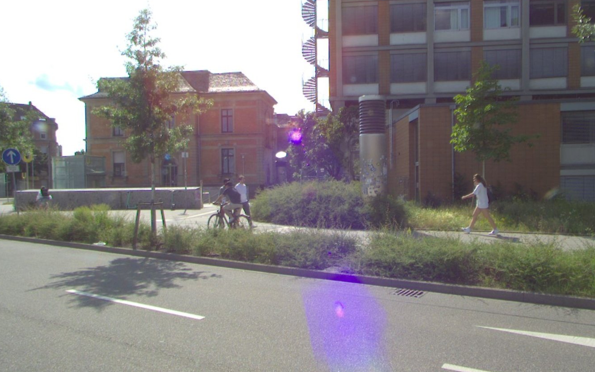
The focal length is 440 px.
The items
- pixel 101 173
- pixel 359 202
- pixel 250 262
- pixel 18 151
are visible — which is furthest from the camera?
pixel 101 173

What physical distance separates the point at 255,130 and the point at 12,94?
28574 millimetres

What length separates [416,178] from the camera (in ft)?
77.2

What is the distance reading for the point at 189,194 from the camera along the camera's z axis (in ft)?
92.3

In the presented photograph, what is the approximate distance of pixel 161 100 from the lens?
39.8 feet

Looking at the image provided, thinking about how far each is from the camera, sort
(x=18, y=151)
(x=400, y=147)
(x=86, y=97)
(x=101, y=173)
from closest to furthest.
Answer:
(x=18, y=151), (x=400, y=147), (x=101, y=173), (x=86, y=97)

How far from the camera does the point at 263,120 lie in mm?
47053

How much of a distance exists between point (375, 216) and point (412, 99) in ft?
69.3

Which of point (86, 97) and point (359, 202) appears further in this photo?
point (86, 97)

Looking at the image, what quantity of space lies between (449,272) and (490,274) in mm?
734

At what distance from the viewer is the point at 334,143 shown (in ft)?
98.2

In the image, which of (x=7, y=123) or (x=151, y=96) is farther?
(x=7, y=123)

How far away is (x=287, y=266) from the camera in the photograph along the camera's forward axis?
8727 mm

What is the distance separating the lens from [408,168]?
947 inches

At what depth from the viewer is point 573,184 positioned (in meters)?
20.0

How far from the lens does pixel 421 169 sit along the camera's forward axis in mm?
21186

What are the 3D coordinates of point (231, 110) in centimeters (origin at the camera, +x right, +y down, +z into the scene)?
(-708, -778, 4732)

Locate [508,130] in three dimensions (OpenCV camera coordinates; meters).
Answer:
(8.06, -2.06, 16.53)

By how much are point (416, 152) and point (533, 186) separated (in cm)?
602

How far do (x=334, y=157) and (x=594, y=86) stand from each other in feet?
64.9

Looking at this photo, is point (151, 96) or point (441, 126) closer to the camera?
point (151, 96)

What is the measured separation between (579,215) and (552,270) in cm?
742

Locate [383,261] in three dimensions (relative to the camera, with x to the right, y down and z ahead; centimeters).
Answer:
(152, 127, 768)
